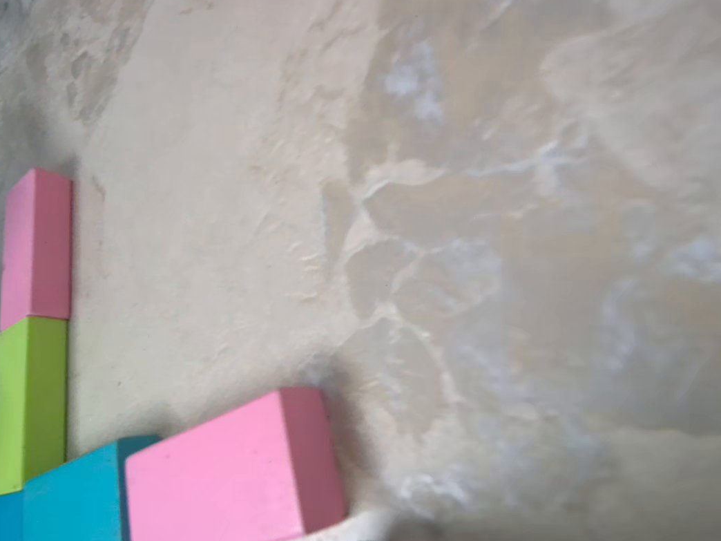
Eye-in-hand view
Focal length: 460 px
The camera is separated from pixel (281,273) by 12.8 cm.
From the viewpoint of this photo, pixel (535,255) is 9.0 cm away.
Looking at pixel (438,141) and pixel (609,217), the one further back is pixel (438,141).
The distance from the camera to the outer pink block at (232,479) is 10.2 cm.
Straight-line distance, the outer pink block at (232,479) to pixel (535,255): 7.9 cm.
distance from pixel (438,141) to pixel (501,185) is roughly 1.9 cm
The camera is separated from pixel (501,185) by 9.7 cm.
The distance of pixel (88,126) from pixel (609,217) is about 21.4 cm.
